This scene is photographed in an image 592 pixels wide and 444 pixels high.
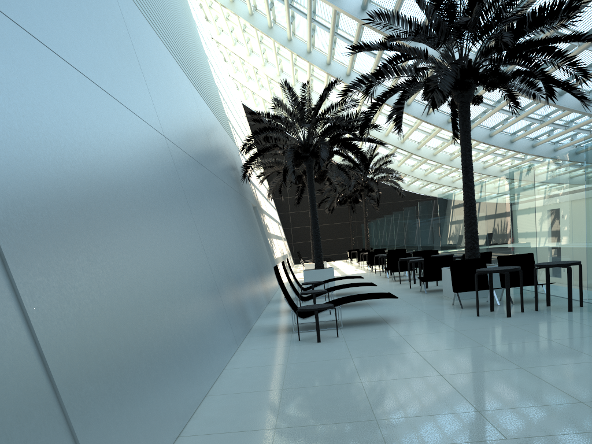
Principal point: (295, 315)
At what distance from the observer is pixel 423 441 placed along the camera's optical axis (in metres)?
3.57

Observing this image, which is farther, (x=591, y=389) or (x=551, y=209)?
(x=551, y=209)

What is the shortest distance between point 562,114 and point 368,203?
23619 mm

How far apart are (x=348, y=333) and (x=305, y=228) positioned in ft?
111

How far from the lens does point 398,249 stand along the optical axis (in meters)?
22.7

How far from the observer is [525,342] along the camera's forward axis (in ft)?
20.5

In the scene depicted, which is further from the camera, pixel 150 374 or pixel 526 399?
pixel 526 399

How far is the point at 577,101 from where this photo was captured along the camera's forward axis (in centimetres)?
1578

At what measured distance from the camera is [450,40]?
979cm

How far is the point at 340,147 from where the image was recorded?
1612 centimetres

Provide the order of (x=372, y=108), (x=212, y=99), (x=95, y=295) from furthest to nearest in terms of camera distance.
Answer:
(x=212, y=99), (x=372, y=108), (x=95, y=295)

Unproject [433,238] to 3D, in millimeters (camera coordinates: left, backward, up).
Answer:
(-5163, -18874, 2895)

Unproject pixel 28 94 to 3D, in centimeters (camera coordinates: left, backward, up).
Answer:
(182, -341, 150)

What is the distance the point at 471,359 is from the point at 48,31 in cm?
514

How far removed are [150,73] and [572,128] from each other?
1668cm

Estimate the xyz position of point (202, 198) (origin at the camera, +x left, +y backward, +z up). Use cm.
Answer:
(163, -880, 206)

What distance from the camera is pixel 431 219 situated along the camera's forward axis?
18.8 meters

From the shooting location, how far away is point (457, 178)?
1291 inches

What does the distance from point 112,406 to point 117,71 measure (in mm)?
4424

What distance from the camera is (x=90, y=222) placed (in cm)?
376

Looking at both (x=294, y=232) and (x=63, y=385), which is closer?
(x=63, y=385)

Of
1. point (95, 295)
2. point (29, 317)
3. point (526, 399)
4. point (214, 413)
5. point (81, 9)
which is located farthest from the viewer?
point (81, 9)

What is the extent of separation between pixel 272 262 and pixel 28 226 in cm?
1792
